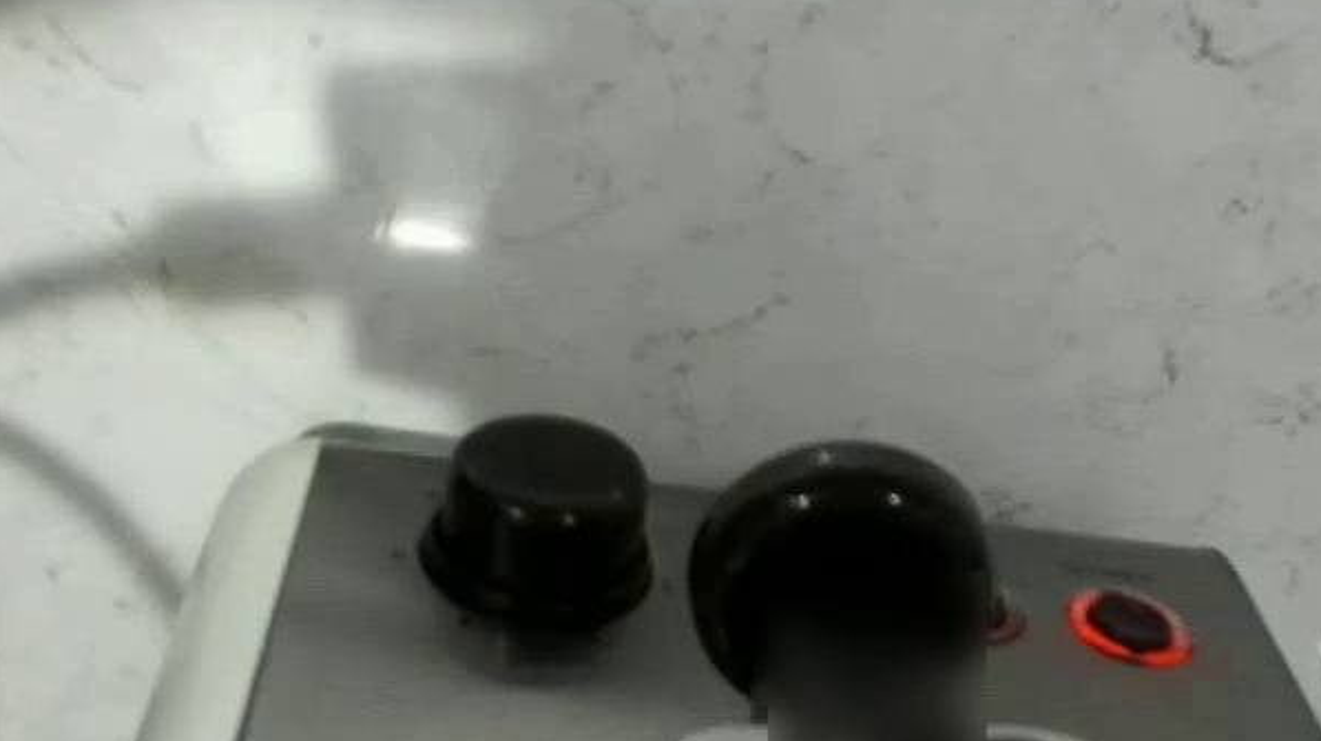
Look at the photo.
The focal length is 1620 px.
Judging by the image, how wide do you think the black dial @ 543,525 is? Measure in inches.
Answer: Something like 1 inch.
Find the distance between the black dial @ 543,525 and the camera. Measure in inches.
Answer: Estimated at 7 inches.
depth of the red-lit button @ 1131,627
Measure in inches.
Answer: About 8 inches.
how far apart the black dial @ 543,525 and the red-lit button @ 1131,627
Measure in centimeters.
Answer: Around 8 centimeters, point to point.
